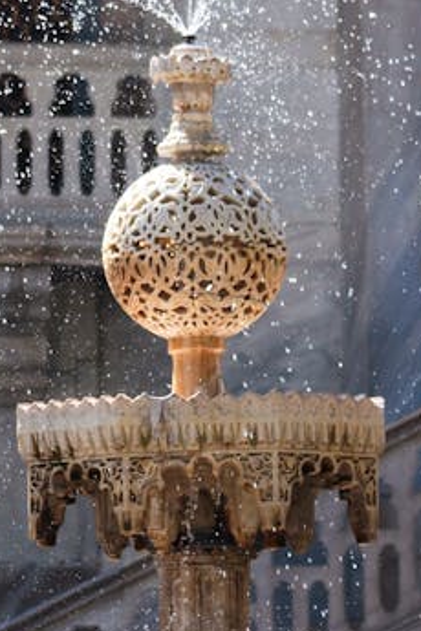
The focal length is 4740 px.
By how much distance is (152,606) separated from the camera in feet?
59.0

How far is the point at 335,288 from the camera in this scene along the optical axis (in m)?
20.6

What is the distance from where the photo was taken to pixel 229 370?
20320 mm

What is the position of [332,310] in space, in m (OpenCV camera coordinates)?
(0.53, -0.02, 20.58)

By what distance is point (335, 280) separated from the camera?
67.8 ft

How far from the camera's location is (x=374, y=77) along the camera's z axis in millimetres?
21071

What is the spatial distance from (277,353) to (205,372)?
919cm

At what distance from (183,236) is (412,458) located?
711cm

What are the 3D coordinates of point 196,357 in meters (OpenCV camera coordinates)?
(-0.03, 0.10, 11.32)

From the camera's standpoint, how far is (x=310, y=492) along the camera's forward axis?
37.2 ft

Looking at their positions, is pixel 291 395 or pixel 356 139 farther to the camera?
pixel 356 139

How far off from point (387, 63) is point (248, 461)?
10325 mm

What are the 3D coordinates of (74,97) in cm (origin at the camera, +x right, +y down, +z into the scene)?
(-60, -96, 2100)

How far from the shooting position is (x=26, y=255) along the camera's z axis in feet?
66.8

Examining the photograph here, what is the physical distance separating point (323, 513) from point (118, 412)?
7016 mm

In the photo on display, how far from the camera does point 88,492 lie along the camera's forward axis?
1126 cm

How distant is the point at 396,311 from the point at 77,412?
9902 mm

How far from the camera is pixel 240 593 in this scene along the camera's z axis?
36.9 ft

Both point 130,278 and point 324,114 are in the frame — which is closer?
point 130,278

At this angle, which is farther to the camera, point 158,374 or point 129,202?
point 158,374

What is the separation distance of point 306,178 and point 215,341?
31.1 ft
